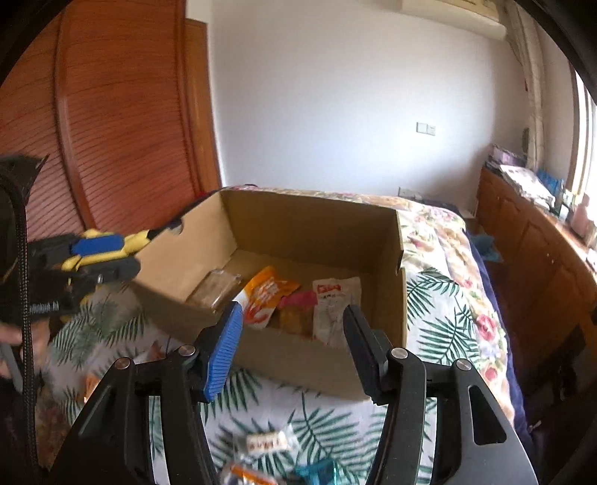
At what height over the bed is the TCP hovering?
160 millimetres

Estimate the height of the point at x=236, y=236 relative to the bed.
28 millimetres

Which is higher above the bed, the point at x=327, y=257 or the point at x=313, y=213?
the point at x=313, y=213

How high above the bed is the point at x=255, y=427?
0 millimetres

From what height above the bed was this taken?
265 millimetres

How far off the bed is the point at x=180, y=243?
90 millimetres

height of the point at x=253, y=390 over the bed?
0 millimetres

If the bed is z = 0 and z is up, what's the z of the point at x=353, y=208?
114 millimetres

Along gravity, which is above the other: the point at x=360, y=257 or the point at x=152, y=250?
the point at x=152, y=250

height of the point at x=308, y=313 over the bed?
20 millimetres

